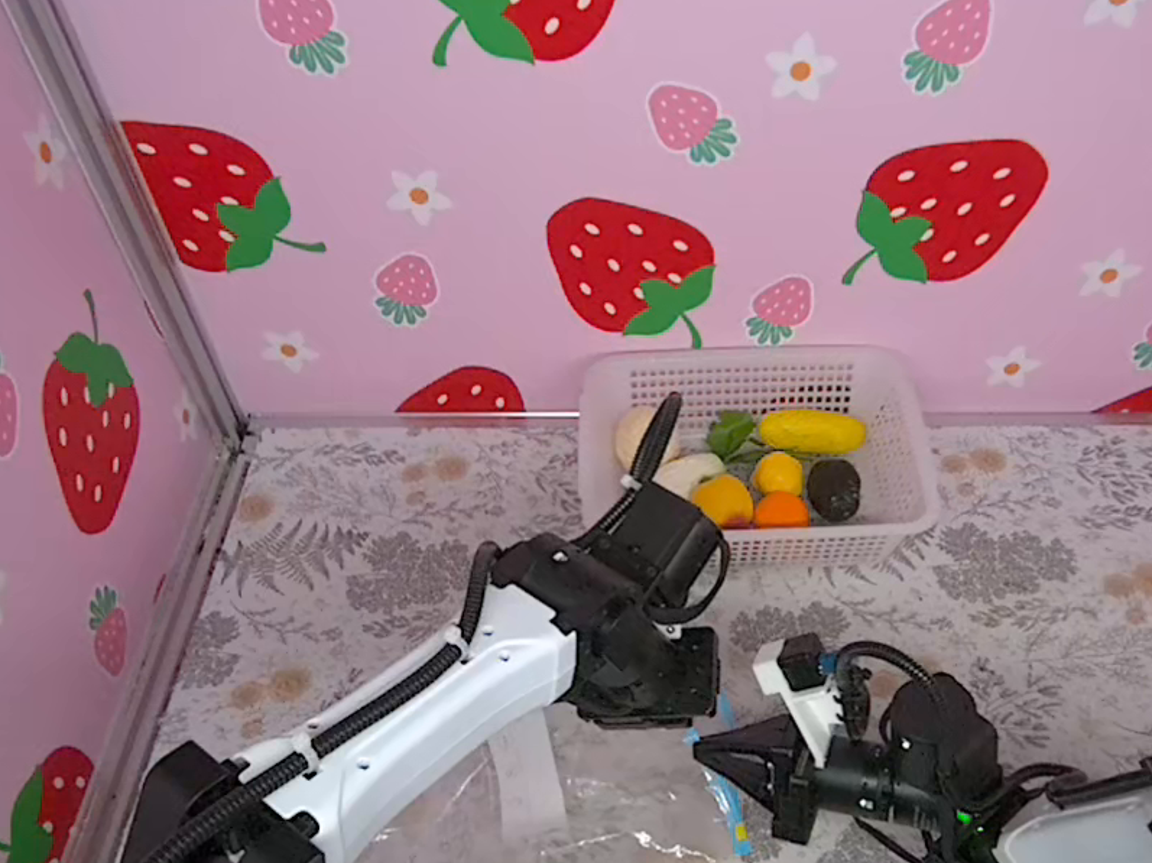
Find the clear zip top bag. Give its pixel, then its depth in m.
(602, 810), 0.938 m
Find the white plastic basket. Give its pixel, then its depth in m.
(882, 385), 1.150 m
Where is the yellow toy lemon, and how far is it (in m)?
(778, 474), 1.130 m
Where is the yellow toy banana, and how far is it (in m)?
(800, 431), 1.168 m
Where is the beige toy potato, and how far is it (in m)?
(629, 430), 1.158 m
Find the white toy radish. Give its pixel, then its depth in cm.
(682, 474), 112.6 cm
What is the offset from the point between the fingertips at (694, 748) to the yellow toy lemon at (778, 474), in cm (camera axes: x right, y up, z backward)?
9.5, 22.9, -29.5
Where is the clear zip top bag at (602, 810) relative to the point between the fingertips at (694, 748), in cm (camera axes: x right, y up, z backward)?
-8.1, -7.7, -10.3
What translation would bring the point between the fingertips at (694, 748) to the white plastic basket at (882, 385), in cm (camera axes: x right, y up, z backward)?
21.0, 32.8, -31.5
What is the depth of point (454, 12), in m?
0.92
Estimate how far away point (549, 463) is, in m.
1.21
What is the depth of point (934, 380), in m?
1.15
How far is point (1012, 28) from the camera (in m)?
0.93
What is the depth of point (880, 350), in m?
1.19
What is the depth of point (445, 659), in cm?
53.6
